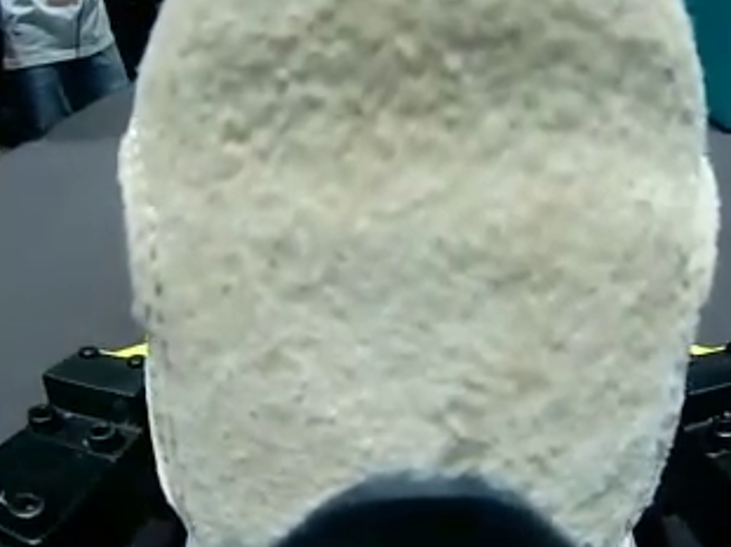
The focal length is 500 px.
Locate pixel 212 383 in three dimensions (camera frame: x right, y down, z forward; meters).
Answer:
(-0.017, 0.013, 0.053)

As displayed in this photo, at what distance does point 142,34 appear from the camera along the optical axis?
2.29 meters

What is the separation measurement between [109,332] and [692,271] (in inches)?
7.18

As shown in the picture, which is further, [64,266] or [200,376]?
[64,266]

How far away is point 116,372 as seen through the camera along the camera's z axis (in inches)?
3.35

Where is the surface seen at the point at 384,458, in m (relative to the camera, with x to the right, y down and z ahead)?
(0.002, 0.020, 0.049)

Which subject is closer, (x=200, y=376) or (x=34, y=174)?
(x=200, y=376)

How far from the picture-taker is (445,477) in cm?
4.9

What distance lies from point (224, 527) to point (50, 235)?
0.23 meters

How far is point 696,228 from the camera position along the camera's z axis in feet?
0.15

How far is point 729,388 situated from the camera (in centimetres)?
6.7

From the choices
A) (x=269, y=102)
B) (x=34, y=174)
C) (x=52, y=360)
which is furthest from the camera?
(x=34, y=174)

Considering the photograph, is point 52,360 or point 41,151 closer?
point 52,360

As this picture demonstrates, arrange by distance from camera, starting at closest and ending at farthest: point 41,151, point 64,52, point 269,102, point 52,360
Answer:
point 269,102
point 52,360
point 41,151
point 64,52

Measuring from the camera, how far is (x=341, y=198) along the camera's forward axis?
45 mm

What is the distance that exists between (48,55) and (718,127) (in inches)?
57.85

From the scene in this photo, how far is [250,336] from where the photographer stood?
0.164 ft

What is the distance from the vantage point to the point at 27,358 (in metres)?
0.15

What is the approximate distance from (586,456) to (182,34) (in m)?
0.06

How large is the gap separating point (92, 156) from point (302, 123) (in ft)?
1.18

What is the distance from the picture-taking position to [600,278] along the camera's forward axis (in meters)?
0.04

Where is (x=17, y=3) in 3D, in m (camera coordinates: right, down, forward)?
(-0.973, -0.638, 0.959)
